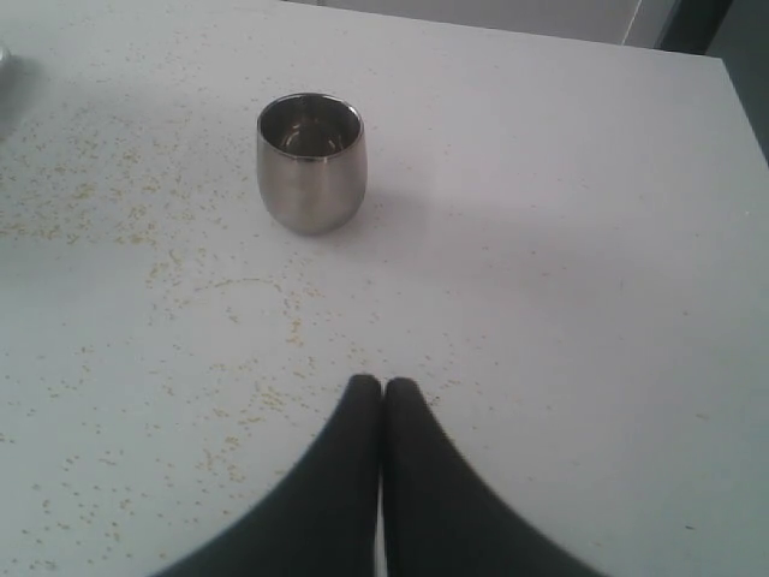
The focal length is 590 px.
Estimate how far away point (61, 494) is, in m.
0.296
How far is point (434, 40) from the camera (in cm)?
58.5
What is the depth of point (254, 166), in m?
0.456
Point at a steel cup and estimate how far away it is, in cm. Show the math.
Position in the image: (310, 162)
Edges: (311, 93), (311, 235)
Apparent size = 235 - 93 = 142 px
Actual size ≈ 9.4 cm
Depth = focal length · actual size / apparent size = 590 · 9.4 / 142 = 39.1 cm
